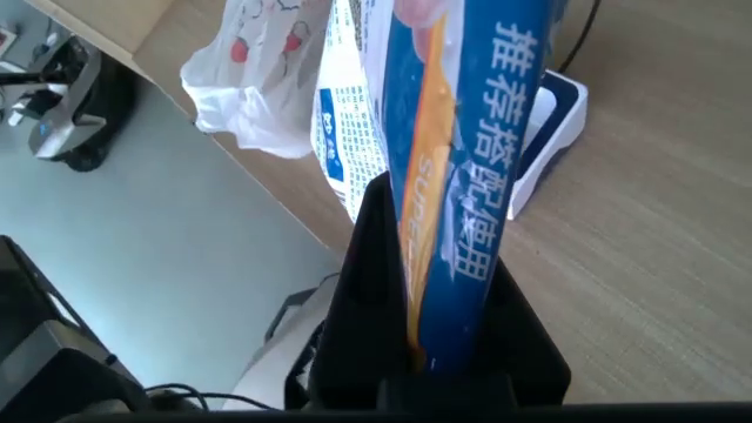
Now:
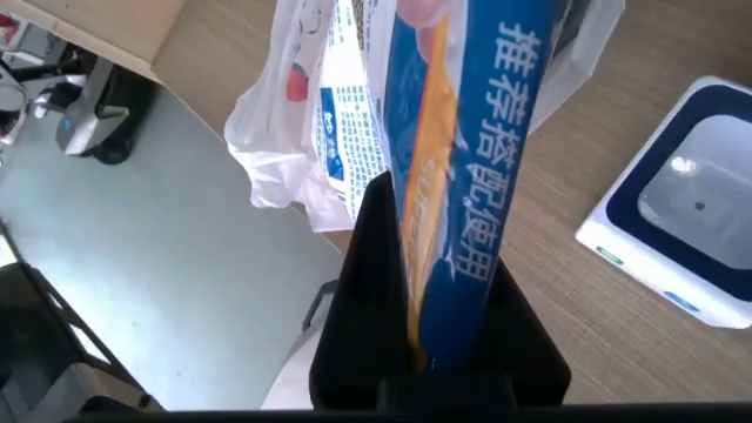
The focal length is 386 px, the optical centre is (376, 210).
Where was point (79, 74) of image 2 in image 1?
[61, 83]
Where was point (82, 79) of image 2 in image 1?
[64, 88]
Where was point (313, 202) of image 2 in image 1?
[245, 131]
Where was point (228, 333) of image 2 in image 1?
[183, 335]
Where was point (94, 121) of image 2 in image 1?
[70, 127]
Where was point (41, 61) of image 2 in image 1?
[24, 71]
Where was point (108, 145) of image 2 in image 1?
[81, 151]
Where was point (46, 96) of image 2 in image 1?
[24, 102]
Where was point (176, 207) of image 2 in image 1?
[144, 213]
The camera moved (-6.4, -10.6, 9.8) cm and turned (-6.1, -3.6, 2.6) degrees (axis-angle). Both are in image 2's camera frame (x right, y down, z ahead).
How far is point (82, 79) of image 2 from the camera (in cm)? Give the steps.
In image 1: (64, 88)
Lens distortion: small
Corrected for the turn = (64, 88) rotated by (6.1, 3.6, -2.6) degrees = (86, 62)
Parallax in y = 62 − 79 = -17 px
Pixels from centre = 62 − 210 = -148 px
Depth = (focal length × move down − pixels from centre × move ahead) ÷ parallax = (386 × (-10.6) − (-148) × 9.8) ÷ (-17) = (-4091.6 − (-1450.4)) ÷ (-17) = -2641.2 ÷ (-17) = 155.4 cm
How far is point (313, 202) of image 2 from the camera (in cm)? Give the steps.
In image 1: (245, 131)
Lens distortion: small
Corrected for the turn = (245, 131) rotated by (6.1, 3.6, -2.6) degrees = (264, 95)
Parallax in y = 95 − 202 = -107 px
Pixels from centre = 95 − 210 = -115 px
Depth = (focal length × move down − pixels from centre × move ahead) ÷ parallax = (386 × (-10.6) − (-115) × 9.8) ÷ (-107) = (-4091.6 − (-1127)) ÷ (-107) = -2964.6 ÷ (-107) = 27.7 cm
